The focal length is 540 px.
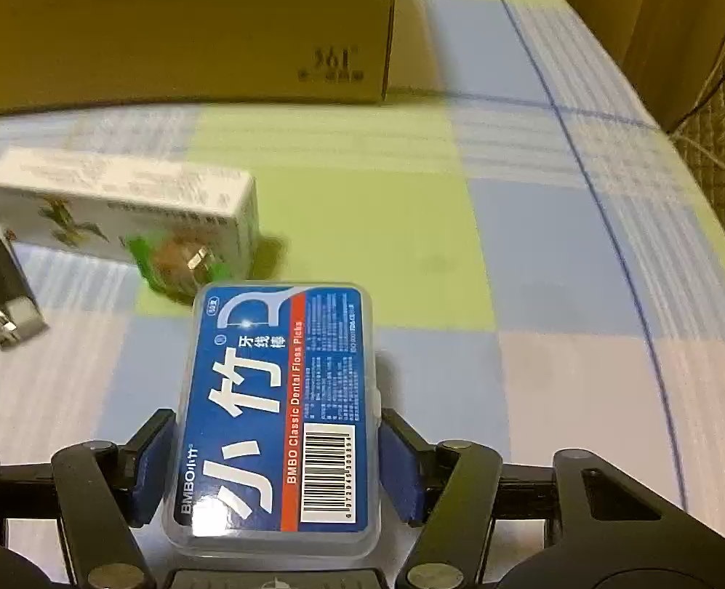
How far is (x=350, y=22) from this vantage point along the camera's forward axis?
10.28 inches

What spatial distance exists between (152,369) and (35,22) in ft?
0.700

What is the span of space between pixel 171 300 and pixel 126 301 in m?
0.020

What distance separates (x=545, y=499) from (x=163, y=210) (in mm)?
163

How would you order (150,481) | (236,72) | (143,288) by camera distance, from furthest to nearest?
(236,72), (143,288), (150,481)

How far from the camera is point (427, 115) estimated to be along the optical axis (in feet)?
1.000

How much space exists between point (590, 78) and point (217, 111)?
26.9 cm

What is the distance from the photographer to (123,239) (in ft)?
0.681

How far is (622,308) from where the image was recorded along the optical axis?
228 mm

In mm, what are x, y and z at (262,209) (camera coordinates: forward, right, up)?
(247, -46, 39)

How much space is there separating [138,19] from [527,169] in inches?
8.83

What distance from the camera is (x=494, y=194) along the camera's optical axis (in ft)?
0.877

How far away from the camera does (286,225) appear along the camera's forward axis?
243 millimetres

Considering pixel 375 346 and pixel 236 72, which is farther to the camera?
pixel 236 72

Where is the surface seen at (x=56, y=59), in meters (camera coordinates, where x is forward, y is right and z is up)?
(0.260, -0.174, 0.139)

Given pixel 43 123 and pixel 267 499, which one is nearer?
pixel 267 499

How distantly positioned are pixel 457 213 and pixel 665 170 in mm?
160

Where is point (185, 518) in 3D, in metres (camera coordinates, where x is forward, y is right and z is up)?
(0.106, -0.036, -0.048)

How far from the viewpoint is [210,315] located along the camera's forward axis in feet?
0.460

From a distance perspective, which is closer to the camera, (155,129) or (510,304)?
(510,304)

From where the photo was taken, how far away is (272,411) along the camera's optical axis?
123mm

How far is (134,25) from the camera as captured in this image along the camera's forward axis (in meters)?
0.250

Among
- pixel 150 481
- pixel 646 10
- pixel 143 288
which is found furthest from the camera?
pixel 646 10
